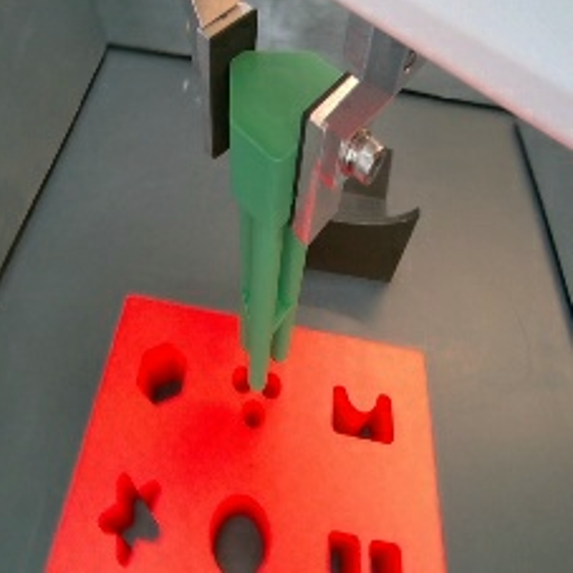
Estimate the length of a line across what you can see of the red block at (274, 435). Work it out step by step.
True span ≈ 22.8 cm
Opposite edges: (87, 435), (430, 435)
Span in the image = 430 - 87 = 343 px
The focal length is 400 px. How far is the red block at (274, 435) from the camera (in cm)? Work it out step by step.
Depth = focal length · true span / span in the image = 400 · 22.8 / 343 = 26.6 cm
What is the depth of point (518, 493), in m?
0.294
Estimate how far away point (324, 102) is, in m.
0.118
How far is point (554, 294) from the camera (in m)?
0.377
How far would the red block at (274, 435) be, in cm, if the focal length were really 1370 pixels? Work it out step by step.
Depth = focal length · true span / span in the image = 1370 · 22.8 / 343 = 91.1 cm
